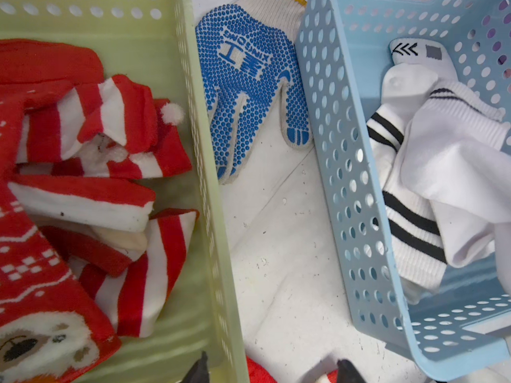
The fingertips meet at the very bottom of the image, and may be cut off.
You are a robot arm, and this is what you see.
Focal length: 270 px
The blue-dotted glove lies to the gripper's left.
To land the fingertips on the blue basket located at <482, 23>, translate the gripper 21.5 cm to the right, 13.7 cm up and 27.4 cm forward.
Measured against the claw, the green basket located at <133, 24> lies left.
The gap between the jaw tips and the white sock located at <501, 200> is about 18.9 cm.
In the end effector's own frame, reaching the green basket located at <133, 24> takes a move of 12.1 cm to the left, 12.7 cm up and 21.1 cm forward.
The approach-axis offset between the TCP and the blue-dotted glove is 24.8 cm.
